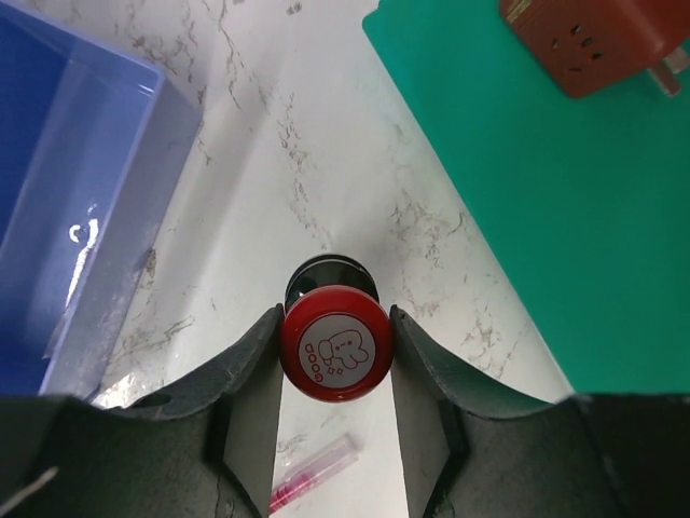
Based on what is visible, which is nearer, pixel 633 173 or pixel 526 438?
pixel 526 438

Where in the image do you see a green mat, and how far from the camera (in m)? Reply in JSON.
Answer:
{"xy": [561, 195], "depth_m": 0.200}

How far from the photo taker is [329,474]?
24.5 centimetres

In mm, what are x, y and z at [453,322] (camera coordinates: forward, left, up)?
(239, -63, -35)

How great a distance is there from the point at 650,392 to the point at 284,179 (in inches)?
8.46

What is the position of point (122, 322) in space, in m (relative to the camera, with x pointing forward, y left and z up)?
(0.226, 0.119, -0.034)

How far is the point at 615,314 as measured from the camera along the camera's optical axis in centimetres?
20.5

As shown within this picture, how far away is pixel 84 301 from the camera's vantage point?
16.0cm

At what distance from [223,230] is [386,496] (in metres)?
0.182

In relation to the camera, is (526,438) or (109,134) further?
(109,134)

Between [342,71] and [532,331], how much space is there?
180 mm

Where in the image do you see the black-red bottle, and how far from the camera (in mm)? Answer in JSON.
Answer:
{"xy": [333, 345], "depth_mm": 123}

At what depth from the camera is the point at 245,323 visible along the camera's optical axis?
9.17 inches

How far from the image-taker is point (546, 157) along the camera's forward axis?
0.198 meters

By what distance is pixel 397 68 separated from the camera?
190 mm

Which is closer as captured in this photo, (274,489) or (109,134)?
(109,134)

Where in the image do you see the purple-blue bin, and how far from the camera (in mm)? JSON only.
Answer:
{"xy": [65, 195], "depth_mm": 217}

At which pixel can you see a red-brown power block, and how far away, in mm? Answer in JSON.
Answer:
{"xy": [599, 43], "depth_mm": 156}

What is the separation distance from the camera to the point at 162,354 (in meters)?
0.232

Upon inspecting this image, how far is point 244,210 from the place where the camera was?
22.7 centimetres

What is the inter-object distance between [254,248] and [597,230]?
0.173 m
